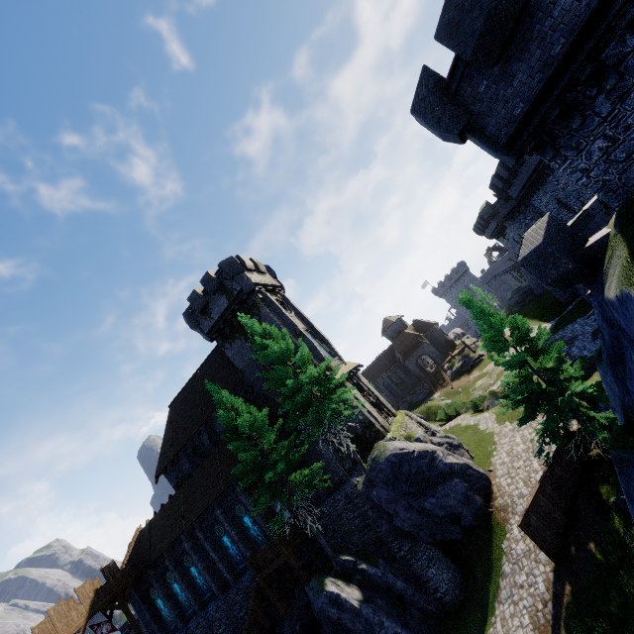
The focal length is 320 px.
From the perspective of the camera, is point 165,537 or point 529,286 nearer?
point 165,537

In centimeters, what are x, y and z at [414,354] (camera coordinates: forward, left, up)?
(6059, -1865, -710)

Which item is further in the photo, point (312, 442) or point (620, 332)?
point (312, 442)

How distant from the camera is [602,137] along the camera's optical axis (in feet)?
26.2

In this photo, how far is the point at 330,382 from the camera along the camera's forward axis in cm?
1977

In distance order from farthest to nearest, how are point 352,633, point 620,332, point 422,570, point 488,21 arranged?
point 422,570 → point 352,633 → point 620,332 → point 488,21

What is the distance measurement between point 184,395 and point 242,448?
17.2 meters

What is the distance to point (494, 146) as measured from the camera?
9.60 meters

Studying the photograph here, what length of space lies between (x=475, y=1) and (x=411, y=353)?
56598 millimetres

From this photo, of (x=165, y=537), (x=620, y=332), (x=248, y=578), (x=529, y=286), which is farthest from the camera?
(x=529, y=286)

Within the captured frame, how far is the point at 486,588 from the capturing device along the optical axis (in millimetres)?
16188

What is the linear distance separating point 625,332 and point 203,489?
29.8 metres

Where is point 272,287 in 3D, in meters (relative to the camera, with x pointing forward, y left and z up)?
(31.50, 4.38, 2.90)

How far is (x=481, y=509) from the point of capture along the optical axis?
1828 centimetres

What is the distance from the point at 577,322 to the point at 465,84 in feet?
124

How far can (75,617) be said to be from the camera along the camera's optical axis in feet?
79.2

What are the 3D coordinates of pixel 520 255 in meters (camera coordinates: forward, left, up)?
(11.52, -7.40, 2.25)

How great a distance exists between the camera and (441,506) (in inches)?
707

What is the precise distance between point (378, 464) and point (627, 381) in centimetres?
1290

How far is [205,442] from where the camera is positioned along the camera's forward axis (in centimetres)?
3017

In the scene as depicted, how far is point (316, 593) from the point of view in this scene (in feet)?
58.3

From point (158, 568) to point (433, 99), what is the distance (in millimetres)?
39960

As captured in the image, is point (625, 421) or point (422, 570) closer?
point (625, 421)
